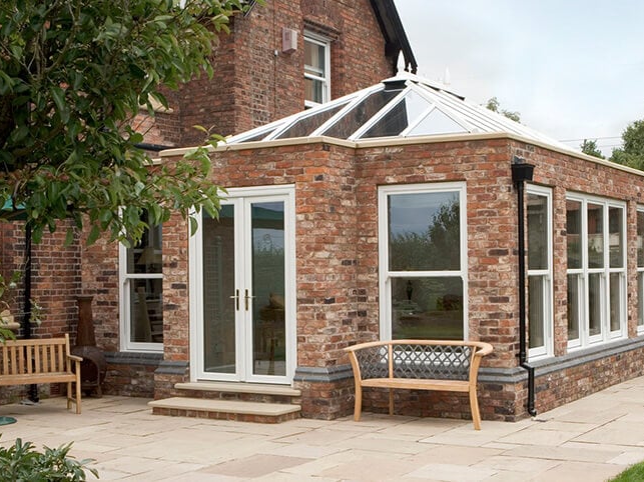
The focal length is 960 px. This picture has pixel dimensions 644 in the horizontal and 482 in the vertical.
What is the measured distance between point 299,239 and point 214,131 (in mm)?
4408

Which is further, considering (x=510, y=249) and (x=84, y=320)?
(x=84, y=320)

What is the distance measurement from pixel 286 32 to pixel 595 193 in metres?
5.57

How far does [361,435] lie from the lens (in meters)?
8.88

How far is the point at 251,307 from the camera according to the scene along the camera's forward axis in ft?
33.8

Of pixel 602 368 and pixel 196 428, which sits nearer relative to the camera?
pixel 196 428

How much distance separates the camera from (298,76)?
15313 millimetres

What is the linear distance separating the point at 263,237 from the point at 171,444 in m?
2.63

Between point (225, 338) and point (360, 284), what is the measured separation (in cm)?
159

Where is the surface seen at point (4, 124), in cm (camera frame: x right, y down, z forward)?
(-139, -51, 419)

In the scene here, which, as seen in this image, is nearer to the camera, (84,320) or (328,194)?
(328,194)

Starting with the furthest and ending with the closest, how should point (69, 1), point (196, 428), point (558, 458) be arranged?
point (196, 428) > point (558, 458) > point (69, 1)

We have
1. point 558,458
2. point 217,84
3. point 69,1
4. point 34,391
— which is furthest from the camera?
point 217,84

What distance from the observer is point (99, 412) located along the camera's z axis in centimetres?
1073

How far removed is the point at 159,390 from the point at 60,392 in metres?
2.08

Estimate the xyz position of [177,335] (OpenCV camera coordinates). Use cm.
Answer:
(-162, 106, 1074)

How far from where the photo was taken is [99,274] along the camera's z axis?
12334mm

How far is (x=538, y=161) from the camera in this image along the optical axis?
1041 centimetres

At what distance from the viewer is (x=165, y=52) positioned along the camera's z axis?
4.01 m

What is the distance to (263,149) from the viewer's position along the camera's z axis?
33.4 feet

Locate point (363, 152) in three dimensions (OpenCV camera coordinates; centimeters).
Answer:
(44, -96, 1036)

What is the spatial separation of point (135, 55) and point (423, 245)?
21.2 ft

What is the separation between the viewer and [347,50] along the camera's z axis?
53.9ft
